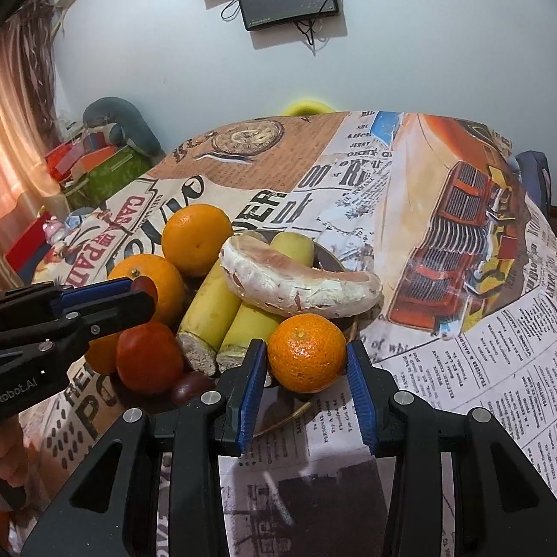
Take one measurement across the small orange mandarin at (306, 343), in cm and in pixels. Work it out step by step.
Physical span ≈ 3.6 cm
Endpoints: (305, 313), (308, 393)
Span in the image = √((308 - 305)² + (393 - 313)²) = 80 px
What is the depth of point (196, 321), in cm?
15.1
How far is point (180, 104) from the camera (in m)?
1.05
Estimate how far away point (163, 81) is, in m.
0.94
